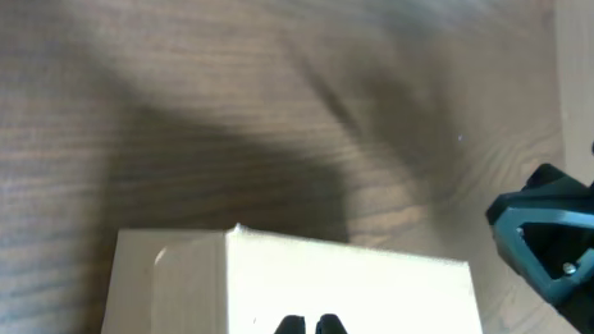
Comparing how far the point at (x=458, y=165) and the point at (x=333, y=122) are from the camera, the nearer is the point at (x=333, y=122).
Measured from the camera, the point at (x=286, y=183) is 29.9 centimetres away.
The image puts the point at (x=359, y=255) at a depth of 18.3 centimetres.
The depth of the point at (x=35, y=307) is 18.6 centimetres.
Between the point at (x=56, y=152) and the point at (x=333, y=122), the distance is 20.3 centimetres.
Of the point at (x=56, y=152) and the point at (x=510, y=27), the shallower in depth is the point at (x=56, y=152).
